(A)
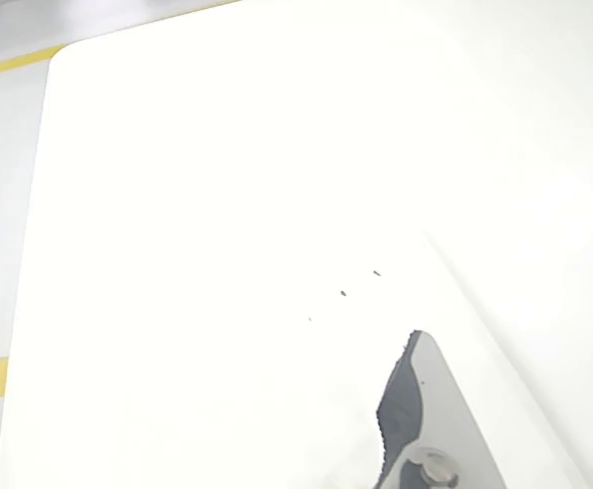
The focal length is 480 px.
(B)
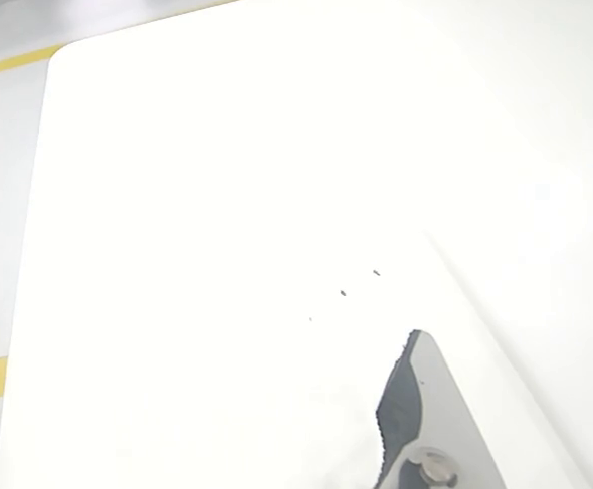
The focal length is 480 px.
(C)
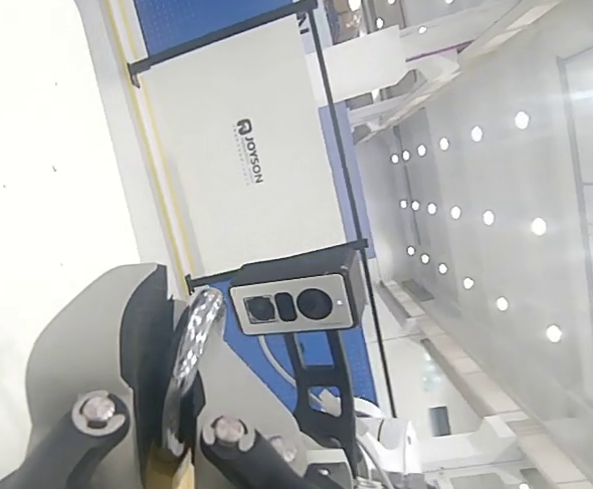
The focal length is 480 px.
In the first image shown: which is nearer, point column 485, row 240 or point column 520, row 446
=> point column 520, row 446
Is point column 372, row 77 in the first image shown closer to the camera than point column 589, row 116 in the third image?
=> Yes
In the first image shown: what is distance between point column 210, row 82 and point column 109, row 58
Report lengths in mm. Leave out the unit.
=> 118
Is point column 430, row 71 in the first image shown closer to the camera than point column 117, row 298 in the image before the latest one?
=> No
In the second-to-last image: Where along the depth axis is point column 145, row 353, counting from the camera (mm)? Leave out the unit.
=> 259
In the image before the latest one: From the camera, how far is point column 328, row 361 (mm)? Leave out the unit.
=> 256
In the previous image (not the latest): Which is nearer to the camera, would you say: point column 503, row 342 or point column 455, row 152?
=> point column 503, row 342
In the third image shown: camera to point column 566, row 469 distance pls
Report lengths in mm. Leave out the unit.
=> 5527
